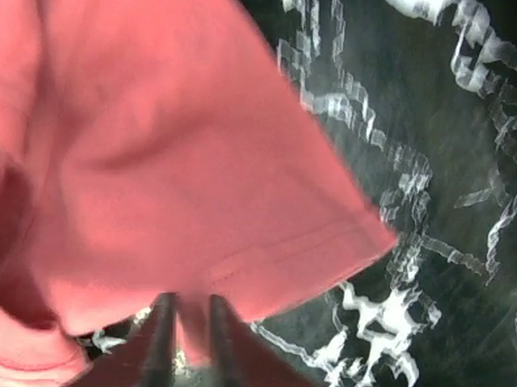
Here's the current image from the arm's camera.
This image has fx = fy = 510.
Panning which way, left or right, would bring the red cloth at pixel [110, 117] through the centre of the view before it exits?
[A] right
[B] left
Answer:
B
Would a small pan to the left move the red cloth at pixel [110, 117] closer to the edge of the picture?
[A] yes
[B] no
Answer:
B
